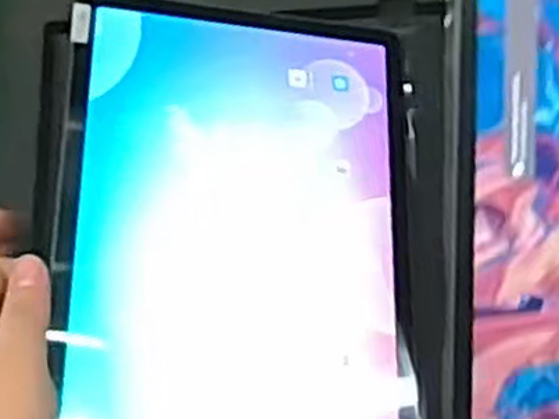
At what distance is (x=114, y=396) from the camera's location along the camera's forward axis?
1.393ft

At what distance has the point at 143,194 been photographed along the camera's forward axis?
452 mm

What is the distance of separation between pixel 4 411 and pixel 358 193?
18.8 cm

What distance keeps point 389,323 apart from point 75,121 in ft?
0.567

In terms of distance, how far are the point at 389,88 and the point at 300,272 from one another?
0.113 meters

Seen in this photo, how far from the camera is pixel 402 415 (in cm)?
45.4

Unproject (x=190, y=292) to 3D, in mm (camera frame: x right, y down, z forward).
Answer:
(-39, 36, 446)

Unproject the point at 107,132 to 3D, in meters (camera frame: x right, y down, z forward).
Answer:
(-0.078, -0.036, 0.458)

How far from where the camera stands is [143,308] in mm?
437

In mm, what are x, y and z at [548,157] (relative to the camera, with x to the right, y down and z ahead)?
(119, -23, 426)

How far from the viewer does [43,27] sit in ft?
1.700

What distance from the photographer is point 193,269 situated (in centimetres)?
44.9

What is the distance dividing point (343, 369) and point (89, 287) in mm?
119

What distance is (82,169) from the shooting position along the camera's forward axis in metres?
0.449

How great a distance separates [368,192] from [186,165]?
90mm

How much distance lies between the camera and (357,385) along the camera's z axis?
0.454m

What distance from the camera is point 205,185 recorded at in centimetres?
46.3
